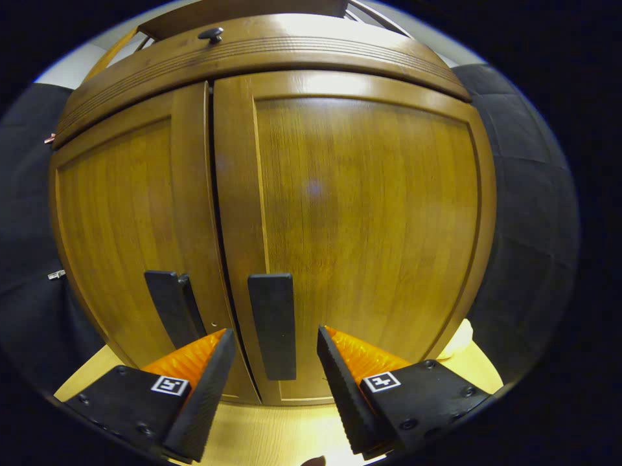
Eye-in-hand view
Prompt: Estimate the distance between the camera and the spot at 319,141. Answer in a sentence.
Response: The depth is 0.148 meters.

Prompt: Does the spot at 284,249 fall at a range of less than 0.2 meters from the camera?
Response: yes

Prompt: What distance separates the spot at 363,193 from the camera? Answer in a sentence.
Response: The depth is 0.166 meters.

Prompt: What's the distance from my viewpoint to the spot at 255,133? Answer in a sentence.
Response: That's 0.138 meters.

Prompt: Of the spot at 386,162 and the spot at 422,241, which one is farther from the camera? Tell me briefly.
Response: The spot at 422,241.

Prompt: Where along the depth axis is the spot at 416,226, counting from the camera? Answer in a sentence.
Response: It's 0.181 meters away.

